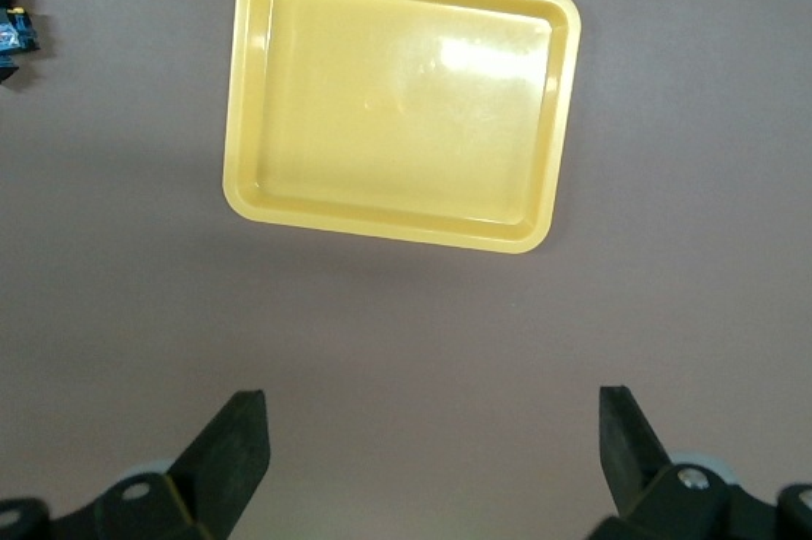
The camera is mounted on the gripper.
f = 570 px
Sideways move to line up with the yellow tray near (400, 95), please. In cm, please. Left by 5.7 centimeters.
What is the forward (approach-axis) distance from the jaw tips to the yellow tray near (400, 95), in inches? 17.0 inches.
